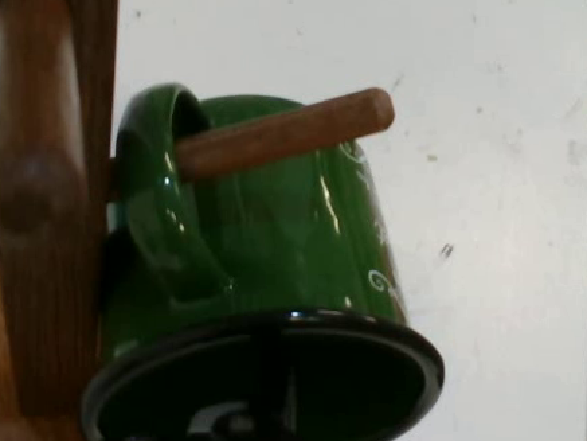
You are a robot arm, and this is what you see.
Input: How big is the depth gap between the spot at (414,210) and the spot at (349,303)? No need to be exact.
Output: roughly 7 inches
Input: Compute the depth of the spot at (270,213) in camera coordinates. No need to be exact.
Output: roughly 8 inches
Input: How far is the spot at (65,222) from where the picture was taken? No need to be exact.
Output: roughly 3 inches
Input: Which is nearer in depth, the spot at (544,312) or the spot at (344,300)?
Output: the spot at (344,300)
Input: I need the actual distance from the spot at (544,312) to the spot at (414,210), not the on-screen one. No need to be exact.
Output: roughly 3 inches
